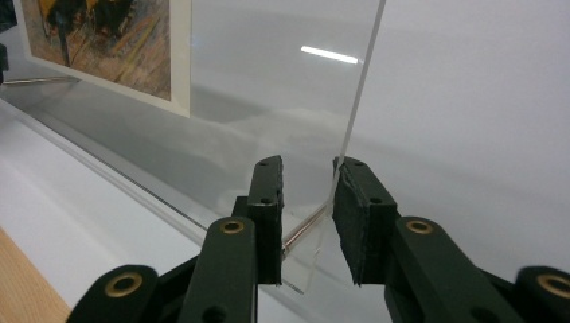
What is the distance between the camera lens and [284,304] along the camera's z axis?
0.140 m

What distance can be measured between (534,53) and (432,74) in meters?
0.072

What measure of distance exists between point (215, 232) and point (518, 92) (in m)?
0.216

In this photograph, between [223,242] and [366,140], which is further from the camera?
[366,140]

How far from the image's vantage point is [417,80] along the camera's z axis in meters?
0.212

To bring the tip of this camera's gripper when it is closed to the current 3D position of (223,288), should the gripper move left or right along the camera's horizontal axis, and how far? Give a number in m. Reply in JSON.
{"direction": "left", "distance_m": 0.020}

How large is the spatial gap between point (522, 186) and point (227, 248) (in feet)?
0.536

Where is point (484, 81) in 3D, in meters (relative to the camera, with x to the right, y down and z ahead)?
(0.138, -0.055, 0.200)

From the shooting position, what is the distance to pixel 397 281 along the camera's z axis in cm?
7.1

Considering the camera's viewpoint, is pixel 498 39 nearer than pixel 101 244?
No

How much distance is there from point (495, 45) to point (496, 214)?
0.147 meters

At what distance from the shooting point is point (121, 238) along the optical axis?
0.178m

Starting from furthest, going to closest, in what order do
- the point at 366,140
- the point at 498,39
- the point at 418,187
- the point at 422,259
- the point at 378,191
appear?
the point at 498,39
the point at 366,140
the point at 418,187
the point at 378,191
the point at 422,259

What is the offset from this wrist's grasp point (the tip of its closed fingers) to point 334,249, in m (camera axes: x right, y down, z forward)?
(0.016, 0.037, 0.032)

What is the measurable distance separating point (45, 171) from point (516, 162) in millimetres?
325

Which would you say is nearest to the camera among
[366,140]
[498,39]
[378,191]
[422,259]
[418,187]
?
[422,259]

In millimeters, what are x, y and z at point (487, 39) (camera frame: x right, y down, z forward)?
(157, -94, 225)

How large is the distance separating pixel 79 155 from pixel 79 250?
93 millimetres

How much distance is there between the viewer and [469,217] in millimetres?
147

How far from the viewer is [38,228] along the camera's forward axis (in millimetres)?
197

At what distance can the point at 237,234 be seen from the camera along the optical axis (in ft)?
0.222

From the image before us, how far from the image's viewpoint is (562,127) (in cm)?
16.8

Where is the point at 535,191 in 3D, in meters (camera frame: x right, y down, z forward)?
(0.129, 0.016, 0.149)

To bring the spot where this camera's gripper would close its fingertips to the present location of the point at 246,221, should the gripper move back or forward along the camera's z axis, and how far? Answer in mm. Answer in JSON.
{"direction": "back", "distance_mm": 40}

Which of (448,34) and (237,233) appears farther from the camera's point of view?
(448,34)

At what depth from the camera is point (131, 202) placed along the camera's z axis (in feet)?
0.634

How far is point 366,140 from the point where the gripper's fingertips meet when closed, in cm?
9.0
